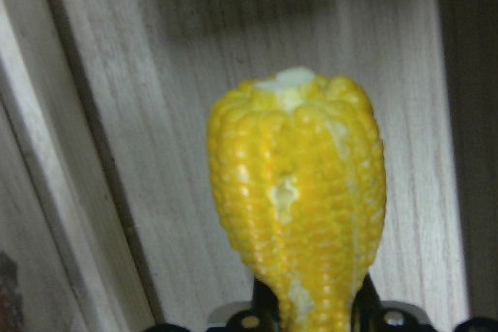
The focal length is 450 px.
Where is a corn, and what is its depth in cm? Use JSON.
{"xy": [295, 147], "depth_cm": 10.9}
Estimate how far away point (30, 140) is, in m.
0.124
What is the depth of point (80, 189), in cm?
13.8
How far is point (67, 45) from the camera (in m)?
0.155
